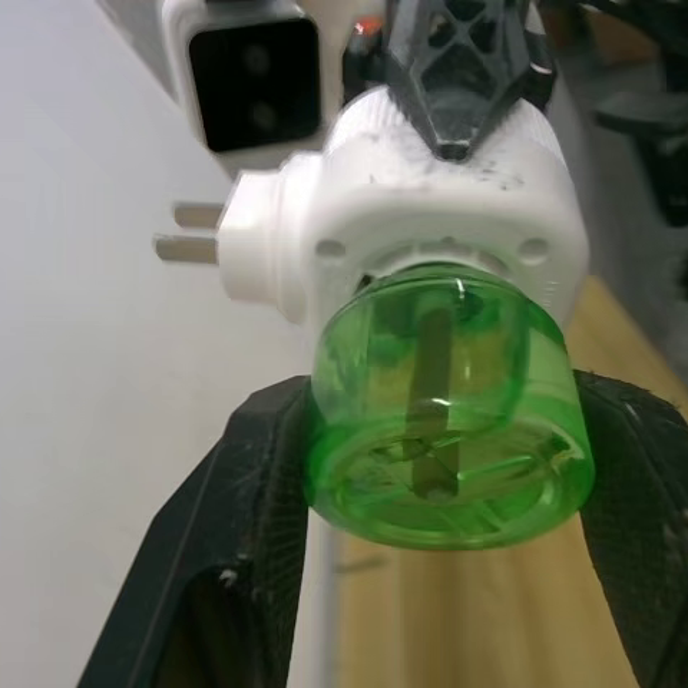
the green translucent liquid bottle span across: 0.038 metres
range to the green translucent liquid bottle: 0.075 metres
